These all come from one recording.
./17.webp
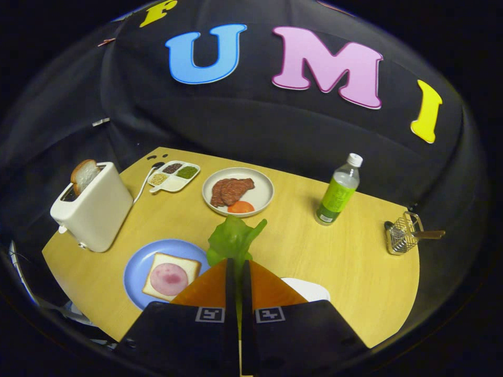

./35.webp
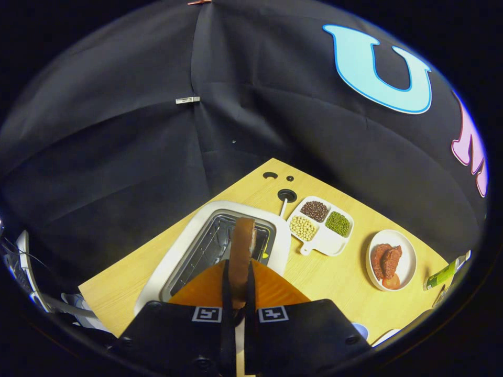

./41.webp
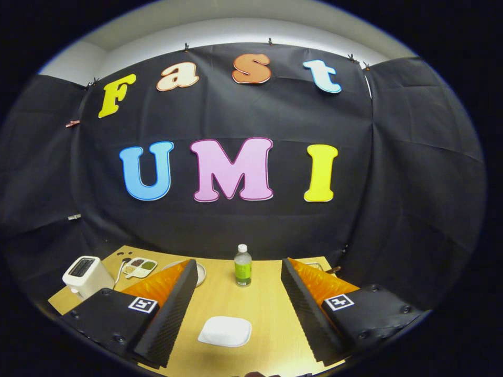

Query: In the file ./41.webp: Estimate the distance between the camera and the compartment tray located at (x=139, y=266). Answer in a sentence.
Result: The compartment tray located at (x=139, y=266) lies at roughly 61.1 cm from the camera.
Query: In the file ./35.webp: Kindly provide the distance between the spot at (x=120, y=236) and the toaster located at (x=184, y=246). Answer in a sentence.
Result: A string stretched from the spot at (x=120, y=236) to the toaster located at (x=184, y=246) would measure 65.5 cm.
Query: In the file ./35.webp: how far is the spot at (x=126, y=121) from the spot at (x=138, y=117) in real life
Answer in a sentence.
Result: From the spot at (x=138, y=117) to the spot at (x=126, y=121) it is 4.6 cm.
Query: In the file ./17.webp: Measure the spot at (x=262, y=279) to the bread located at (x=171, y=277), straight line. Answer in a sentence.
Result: Measured point to point, the spot at (x=262, y=279) and the bread located at (x=171, y=277) are 24.6 cm apart.
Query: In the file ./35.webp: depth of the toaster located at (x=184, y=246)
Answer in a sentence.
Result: Relative to the camera, the toaster located at (x=184, y=246) sits at a depth of 17.1 cm.
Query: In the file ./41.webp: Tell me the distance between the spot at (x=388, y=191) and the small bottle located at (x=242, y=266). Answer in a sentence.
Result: The Euclidean distance from the spot at (x=388, y=191) to the small bottle located at (x=242, y=266) measures 83.5 cm.
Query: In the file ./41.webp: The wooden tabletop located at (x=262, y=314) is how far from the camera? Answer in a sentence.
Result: From the lens, the wooden tabletop located at (x=262, y=314) is about 40.9 cm away.
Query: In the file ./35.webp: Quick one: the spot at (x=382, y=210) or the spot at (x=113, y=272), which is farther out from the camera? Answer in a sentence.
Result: Of the spot at (x=113, y=272) and the spot at (x=382, y=210), the more distant from the viewpoint is the spot at (x=382, y=210).
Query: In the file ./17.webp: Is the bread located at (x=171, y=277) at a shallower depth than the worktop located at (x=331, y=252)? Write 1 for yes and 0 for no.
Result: 1
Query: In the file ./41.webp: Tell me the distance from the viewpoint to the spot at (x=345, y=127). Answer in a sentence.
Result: The spot at (x=345, y=127) lies at roughly 73.5 cm from the camera.
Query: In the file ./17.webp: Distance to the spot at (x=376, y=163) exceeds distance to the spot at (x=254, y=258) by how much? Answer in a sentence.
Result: The spot at (x=376, y=163) is farther from the camera than the spot at (x=254, y=258) by 18.4 cm.
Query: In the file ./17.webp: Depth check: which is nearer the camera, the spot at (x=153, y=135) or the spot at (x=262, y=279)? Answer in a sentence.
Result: Of the spot at (x=153, y=135) and the spot at (x=262, y=279), the lower depth value goes to the spot at (x=262, y=279).
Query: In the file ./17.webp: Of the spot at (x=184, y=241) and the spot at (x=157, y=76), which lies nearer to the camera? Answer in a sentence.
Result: In the comparison between the spot at (x=184, y=241) and the spot at (x=157, y=76), the closer to the camera is the spot at (x=184, y=241).
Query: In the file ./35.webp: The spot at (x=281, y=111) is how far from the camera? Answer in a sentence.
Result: Seen from the camera, the spot at (x=281, y=111) lies at a depth of 53.6 cm.
